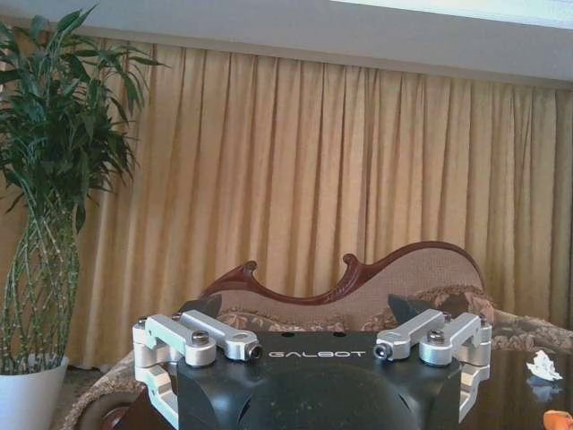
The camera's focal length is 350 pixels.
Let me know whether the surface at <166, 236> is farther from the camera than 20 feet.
No
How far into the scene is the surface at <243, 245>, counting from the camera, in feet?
8.1
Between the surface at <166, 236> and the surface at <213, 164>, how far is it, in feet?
2.0
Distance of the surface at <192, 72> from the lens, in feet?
8.2
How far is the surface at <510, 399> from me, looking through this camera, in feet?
1.8
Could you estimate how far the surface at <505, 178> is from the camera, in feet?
8.7
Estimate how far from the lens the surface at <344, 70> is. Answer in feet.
8.5
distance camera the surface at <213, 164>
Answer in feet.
8.1
